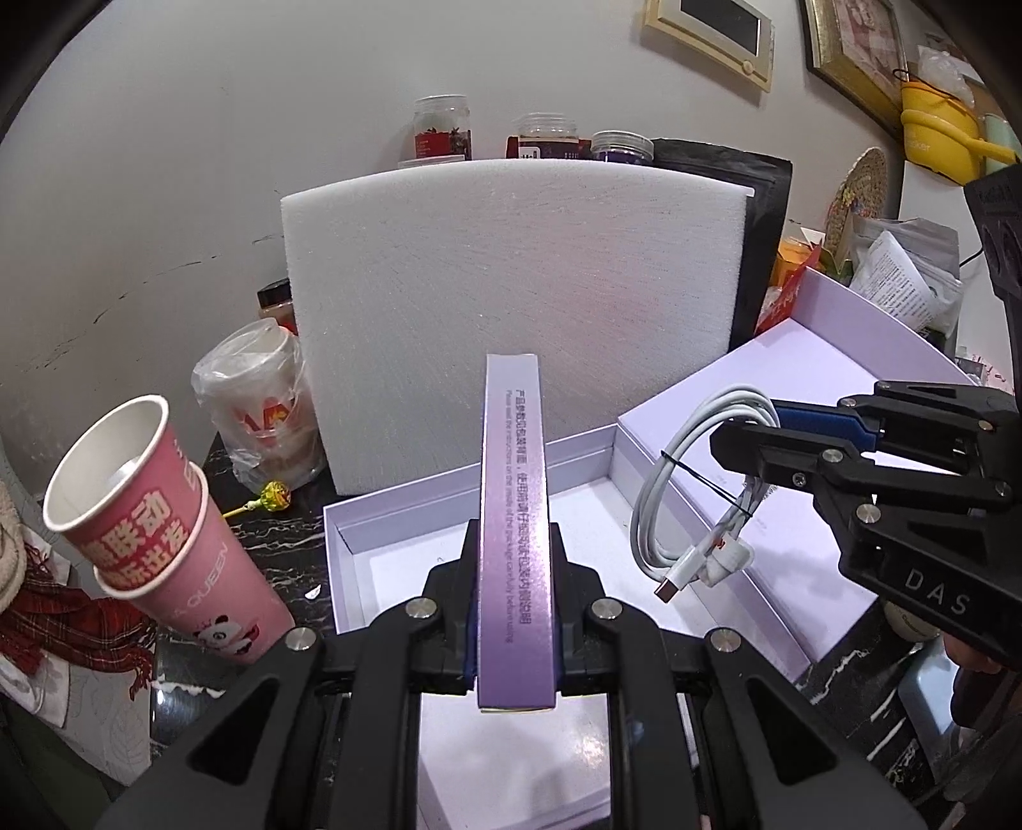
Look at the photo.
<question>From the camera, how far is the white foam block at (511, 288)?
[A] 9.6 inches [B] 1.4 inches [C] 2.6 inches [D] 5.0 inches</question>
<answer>[A] 9.6 inches</answer>
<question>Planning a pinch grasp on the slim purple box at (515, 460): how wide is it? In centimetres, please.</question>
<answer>1.4 centimetres</answer>
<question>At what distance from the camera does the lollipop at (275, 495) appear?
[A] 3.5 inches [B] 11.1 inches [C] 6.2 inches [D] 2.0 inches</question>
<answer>[B] 11.1 inches</answer>
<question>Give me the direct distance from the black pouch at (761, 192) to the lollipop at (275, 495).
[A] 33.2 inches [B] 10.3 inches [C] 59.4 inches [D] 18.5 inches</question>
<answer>[D] 18.5 inches</answer>
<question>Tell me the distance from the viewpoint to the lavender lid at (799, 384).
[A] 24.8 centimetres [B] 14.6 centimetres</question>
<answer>[A] 24.8 centimetres</answer>
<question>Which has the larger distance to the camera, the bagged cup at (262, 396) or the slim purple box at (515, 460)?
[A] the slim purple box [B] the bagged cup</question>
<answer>[B] the bagged cup</answer>
